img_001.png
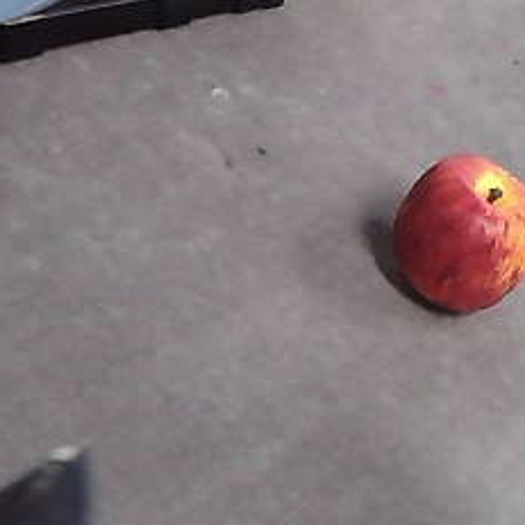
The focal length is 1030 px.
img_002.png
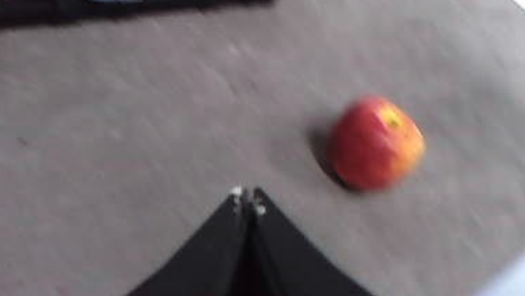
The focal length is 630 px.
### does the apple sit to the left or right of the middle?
Right.

